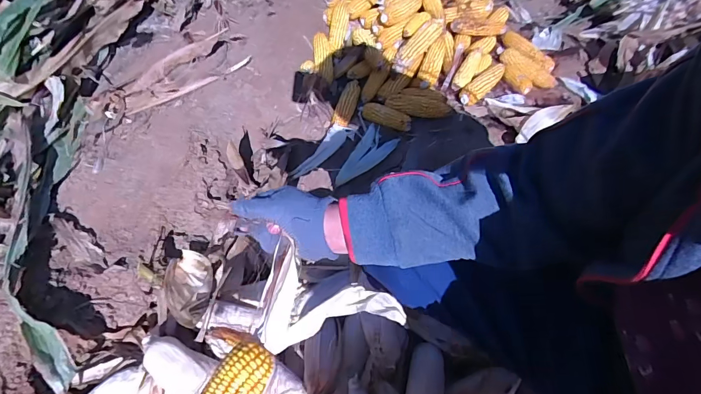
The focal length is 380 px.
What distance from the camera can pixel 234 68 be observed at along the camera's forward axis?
3.405ft

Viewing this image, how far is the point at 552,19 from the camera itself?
4.240ft

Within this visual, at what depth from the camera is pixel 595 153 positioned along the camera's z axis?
0.890ft

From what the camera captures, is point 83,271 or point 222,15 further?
point 222,15

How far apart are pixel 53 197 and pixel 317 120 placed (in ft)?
2.080

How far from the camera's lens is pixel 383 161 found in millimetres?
996

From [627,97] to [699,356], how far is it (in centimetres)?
18.0

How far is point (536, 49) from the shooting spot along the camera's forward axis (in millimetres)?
1165

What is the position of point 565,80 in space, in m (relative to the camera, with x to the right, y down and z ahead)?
(0.621, -0.336, 1.105)

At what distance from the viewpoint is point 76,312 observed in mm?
696

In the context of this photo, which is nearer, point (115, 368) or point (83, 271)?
point (115, 368)

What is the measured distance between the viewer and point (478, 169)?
1.227ft

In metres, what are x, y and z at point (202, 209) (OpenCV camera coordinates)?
(-0.331, 0.027, 0.854)

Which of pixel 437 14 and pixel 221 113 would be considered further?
pixel 437 14

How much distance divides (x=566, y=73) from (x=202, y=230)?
109.0 centimetres

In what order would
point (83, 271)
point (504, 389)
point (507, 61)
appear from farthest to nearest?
point (507, 61)
point (83, 271)
point (504, 389)

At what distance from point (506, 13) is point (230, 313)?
49.83 inches

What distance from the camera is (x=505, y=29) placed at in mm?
1198

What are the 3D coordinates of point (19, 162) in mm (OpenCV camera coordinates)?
(-748, -79, 865)

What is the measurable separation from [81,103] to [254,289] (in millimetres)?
756

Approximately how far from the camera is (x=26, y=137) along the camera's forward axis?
91.0 cm

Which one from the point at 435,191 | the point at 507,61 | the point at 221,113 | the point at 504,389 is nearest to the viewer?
the point at 435,191

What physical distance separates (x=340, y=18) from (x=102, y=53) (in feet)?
2.320
